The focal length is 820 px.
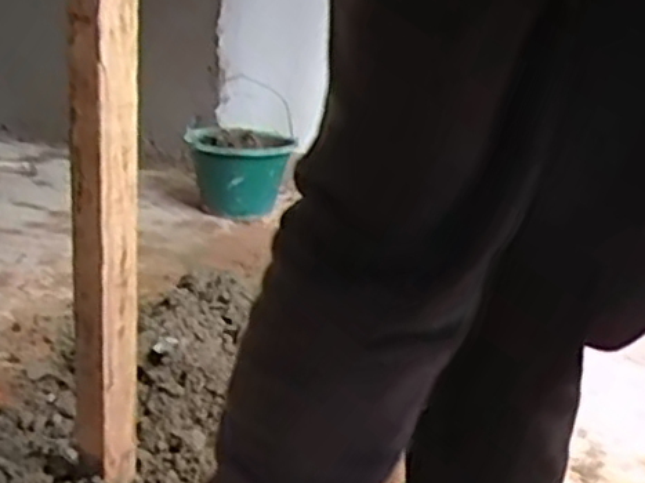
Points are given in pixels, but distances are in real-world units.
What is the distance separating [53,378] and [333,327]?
31.82 inches

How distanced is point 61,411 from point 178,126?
1148 millimetres

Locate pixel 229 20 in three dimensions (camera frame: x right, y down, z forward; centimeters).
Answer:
(-22.3, -53.5, 198.4)

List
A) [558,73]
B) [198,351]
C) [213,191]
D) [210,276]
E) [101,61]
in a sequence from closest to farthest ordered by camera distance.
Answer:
[558,73] → [101,61] → [198,351] → [210,276] → [213,191]

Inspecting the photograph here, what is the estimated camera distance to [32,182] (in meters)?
1.930

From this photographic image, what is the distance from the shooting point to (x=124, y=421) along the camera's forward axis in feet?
2.696

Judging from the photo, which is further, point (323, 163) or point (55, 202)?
point (55, 202)

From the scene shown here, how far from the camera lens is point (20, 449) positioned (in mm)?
893

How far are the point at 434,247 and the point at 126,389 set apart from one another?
0.540 m

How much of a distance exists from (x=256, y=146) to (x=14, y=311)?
2.325 feet

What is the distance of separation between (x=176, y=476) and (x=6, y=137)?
5.225ft

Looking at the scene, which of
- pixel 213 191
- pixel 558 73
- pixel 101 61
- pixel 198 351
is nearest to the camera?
pixel 558 73

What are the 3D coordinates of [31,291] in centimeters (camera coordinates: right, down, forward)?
(-49.0, 8.5, 136.5)

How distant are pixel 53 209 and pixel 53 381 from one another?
82.0cm

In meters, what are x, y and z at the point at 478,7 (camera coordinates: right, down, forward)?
(0.059, -0.088, 0.312)

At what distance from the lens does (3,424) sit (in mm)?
963

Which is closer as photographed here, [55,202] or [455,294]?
[455,294]

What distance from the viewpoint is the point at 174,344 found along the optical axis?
1025 mm

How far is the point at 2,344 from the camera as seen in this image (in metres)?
1.156

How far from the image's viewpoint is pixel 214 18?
6.750ft

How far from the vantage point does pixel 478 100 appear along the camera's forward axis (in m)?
0.329

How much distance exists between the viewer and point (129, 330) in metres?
0.802
